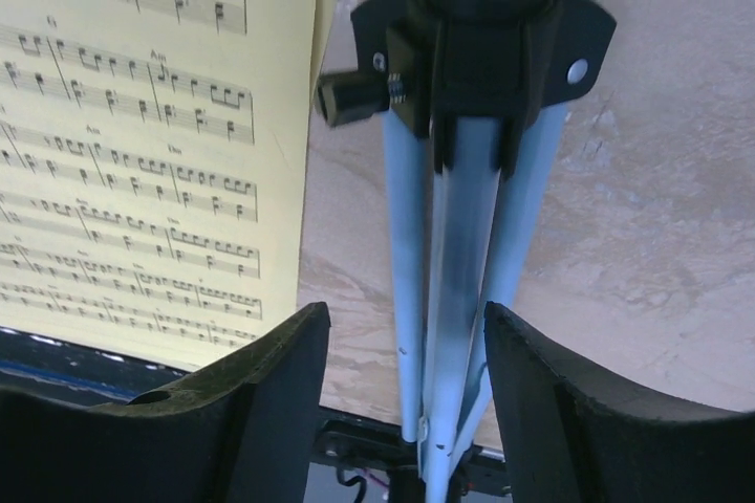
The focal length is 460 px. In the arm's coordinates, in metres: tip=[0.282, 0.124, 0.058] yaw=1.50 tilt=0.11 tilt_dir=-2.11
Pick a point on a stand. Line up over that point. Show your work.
Stand: pixel (476, 67)
Spot straight below the gripper: (411, 272)
Gap right in the image ≈ 0.014 m
Gap up in the image ≈ 0.088 m
Image right, in the arm's axes = (cos(yaw), sin(yaw)) = (cos(1.50), sin(1.50)) = (0.071, 0.997)
Image up, in the arm's axes = (-sin(yaw), cos(yaw)) = (-0.997, 0.071)
Move = gap right × image right + gap up × image up = 0.014 × (0.071, 0.997) + 0.088 × (-0.997, 0.071) = (-0.087, 0.020) m
Goal = tip + move = (0.282, 0.124) + (-0.087, 0.020) = (0.195, 0.144) m
Distance to move = √((-0.087)² + 0.020²) = 0.089 m
Lined up to begin with (within 0.02 m)? 0.089 ≥ 0.02, so no
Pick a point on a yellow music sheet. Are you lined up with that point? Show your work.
Yellow music sheet: pixel (133, 100)
Spot straight below the gripper: (411, 272)
Gap right in the image ≈ -0.098 m
Gap up in the image ≈ 0.052 m
Image right, in the arm's axes = (cos(yaw), sin(yaw)) = (cos(1.50), sin(1.50)) = (0.071, 0.997)
Image up, in the arm's axes = (-sin(yaw), cos(yaw)) = (-0.997, 0.071)
Move = gap right × image right + gap up × image up = -0.098 × (0.071, 0.997) + 0.052 × (-0.997, 0.071) = (-0.059, -0.094) m
Goal = tip + move = (0.282, 0.124) + (-0.059, -0.094) = (0.223, 0.030) m
Distance to move = √((-0.059)² + (-0.094)²) = 0.111 m
Lined up (within 0.02 m)? 0.111 ≥ 0.02, so no
